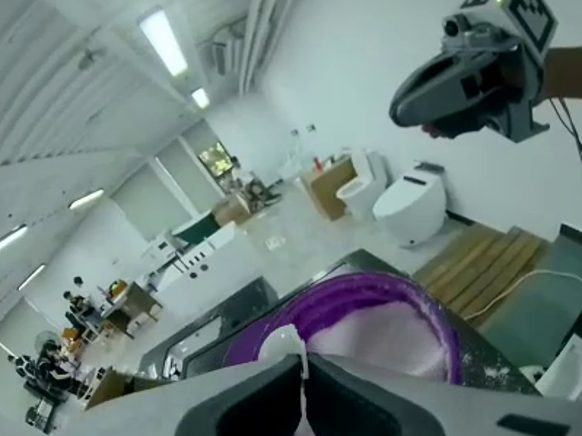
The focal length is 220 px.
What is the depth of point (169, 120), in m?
3.659
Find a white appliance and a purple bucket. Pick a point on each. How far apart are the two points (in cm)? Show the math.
White appliance: at (361, 194), depth ≈ 232.8 cm
Purple bucket: at (318, 311), depth ≈ 23.5 cm
Difference in the image plane ≈ 93.6 cm
Depth difference = 232.8 - 23.5 = 209.3 cm
Total distance = √(difference in the image plane² + depth difference²) = √(93.6² + 209.3²) = 229.3 cm
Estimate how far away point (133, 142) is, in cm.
343.5
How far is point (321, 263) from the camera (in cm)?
238.8
